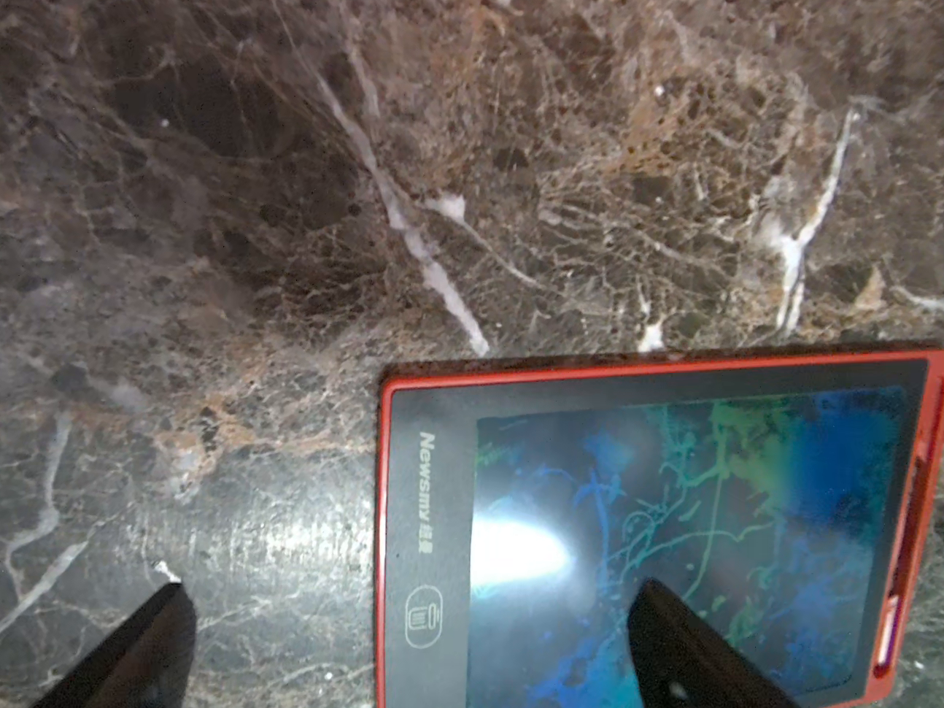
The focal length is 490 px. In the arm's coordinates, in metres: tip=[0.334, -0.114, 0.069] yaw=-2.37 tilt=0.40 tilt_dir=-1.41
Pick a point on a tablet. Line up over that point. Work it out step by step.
Tablet: pixel (667, 550)
Spot straight below the gripper: (370, 491)
Offset right in the image ≈ 0.102 m
Offset up in the image ≈ -0.030 m
Image right, in the arm's axes = (cos(yaw), sin(yaw)) = (cos(-2.37), sin(-2.37)) = (-0.717, -0.697)
Image up, in the arm's axes = (-sin(yaw), cos(yaw)) = (0.697, -0.717)
Move = offset right × image right + offset up × image up = 0.102 × (-0.717, -0.697) + (-0.030) × (0.697, -0.717) = (-0.094, -0.050) m
Goal = tip + move = (0.334, -0.114) + (-0.094, -0.050) = (0.240, -0.164) m
Distance to move = √((-0.094)² + (-0.050)²) = 0.106 m
Lined up before moving (within 0.02 m)? 0.106 ≥ 0.02, so no
